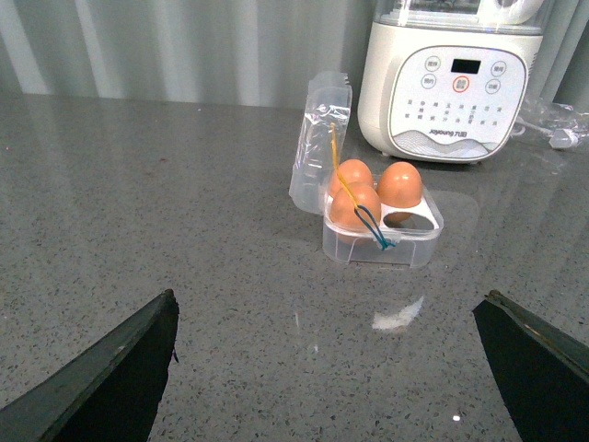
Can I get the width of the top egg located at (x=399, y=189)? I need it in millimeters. Just about 39 millimeters.
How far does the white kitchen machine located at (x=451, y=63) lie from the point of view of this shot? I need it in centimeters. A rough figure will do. About 42 centimeters from the camera.
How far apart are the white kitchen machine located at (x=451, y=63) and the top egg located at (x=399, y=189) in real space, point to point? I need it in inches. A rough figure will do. Approximately 8 inches.
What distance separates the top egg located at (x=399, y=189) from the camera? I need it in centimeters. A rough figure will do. Depth: 33 centimeters.
